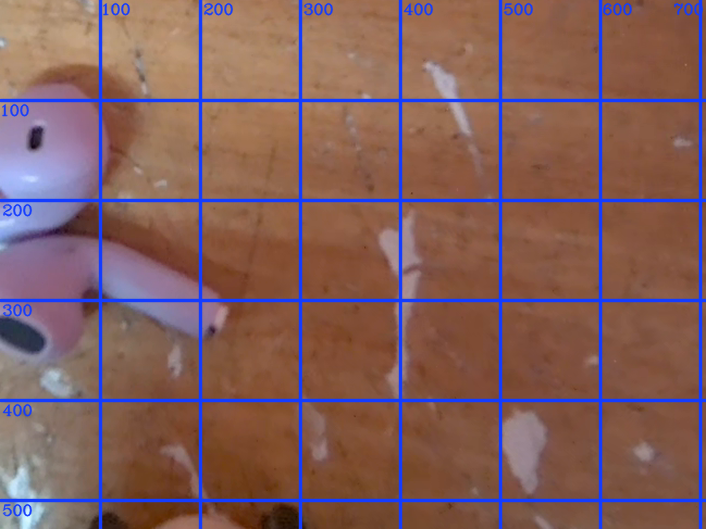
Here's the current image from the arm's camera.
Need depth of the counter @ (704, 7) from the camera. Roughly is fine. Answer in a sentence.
From the look of it, the counter @ (704, 7) is 10 cm from the camera.
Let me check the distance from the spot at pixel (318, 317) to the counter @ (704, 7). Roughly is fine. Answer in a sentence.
The vector from the spot at pixel (318, 317) to the counter @ (704, 7) has a length of 6 cm.
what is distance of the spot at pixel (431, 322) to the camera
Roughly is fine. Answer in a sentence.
The range from the camera to the spot at pixel (431, 322) is 10 cm.
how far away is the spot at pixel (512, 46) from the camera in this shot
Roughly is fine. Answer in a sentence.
The z-distance from the camera to the spot at pixel (512, 46) is 10 cm.
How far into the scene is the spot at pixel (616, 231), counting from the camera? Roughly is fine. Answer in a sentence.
The distance between the lens and the spot at pixel (616, 231) is 11 cm.
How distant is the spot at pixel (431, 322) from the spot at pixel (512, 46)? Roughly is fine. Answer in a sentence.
Taking depth into account, the spot at pixel (512, 46) and the spot at pixel (431, 322) are 4 cm apart.
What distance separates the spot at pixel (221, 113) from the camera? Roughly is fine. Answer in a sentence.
From where the picture was taken, the spot at pixel (221, 113) is about 10 cm away.
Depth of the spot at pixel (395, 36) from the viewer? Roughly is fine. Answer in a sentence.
From the viewpoint of this photo, the spot at pixel (395, 36) is 10 cm away.
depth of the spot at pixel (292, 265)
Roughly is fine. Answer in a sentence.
Looking through the camera, the spot at pixel (292, 265) is about 10 cm away.
